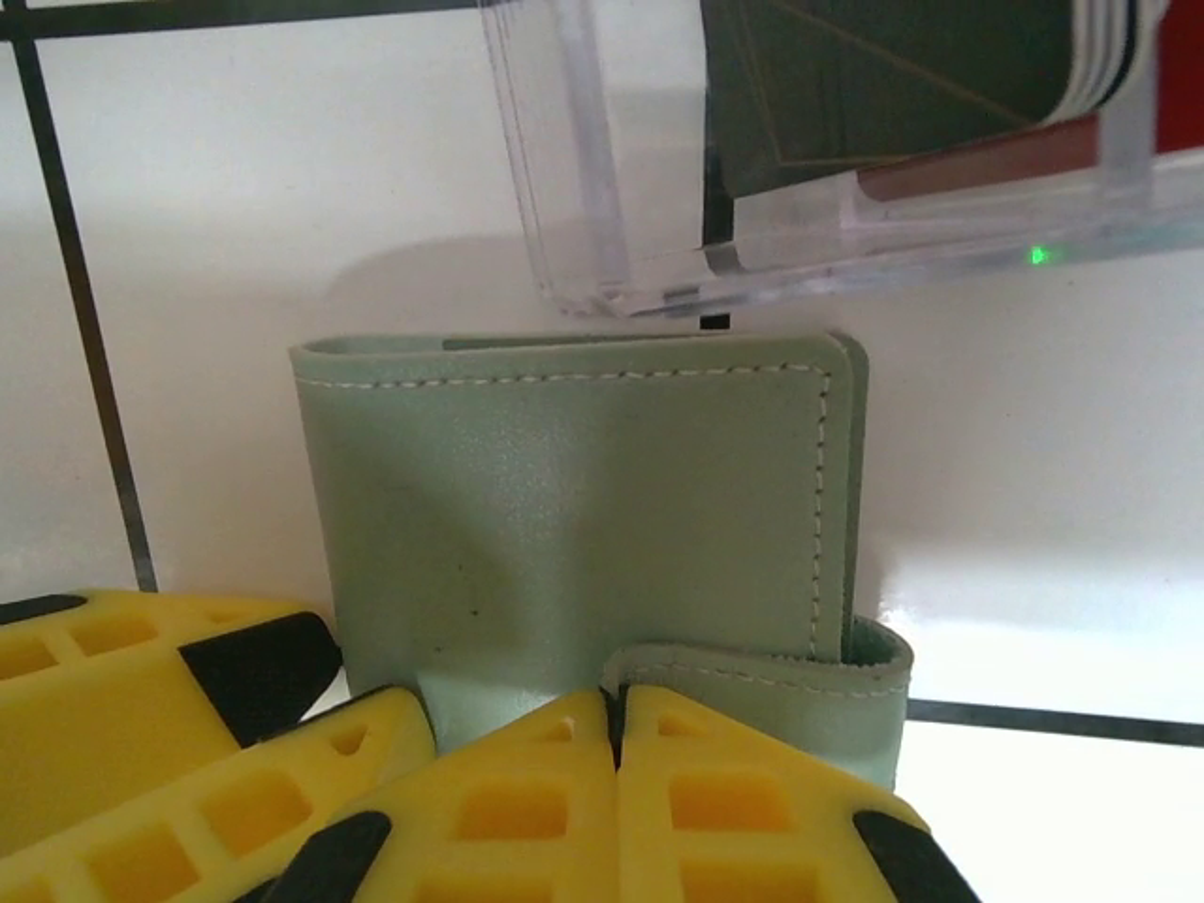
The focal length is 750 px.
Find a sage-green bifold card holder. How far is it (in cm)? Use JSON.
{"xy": [557, 516], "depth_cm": 9.4}
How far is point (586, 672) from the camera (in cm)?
10.1
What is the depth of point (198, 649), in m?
0.109
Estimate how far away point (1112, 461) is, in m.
0.097
